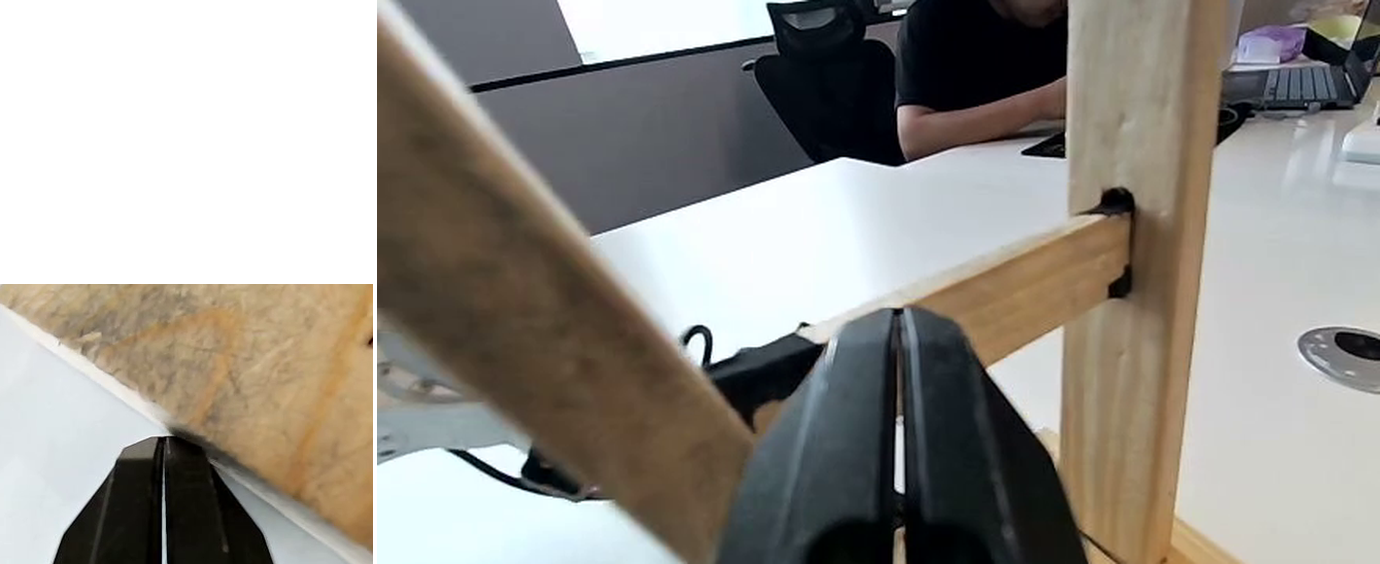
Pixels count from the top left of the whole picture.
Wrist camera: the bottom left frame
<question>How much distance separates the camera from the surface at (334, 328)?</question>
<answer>about 7.6 centimetres</answer>
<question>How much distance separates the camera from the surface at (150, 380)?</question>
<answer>about 8.2 centimetres</answer>
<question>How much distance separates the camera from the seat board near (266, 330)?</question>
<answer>about 7.9 centimetres</answer>
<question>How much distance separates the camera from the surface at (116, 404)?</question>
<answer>about 10.1 centimetres</answer>
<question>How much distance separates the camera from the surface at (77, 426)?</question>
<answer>about 10.3 centimetres</answer>
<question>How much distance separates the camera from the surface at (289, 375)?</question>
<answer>about 7.4 centimetres</answer>
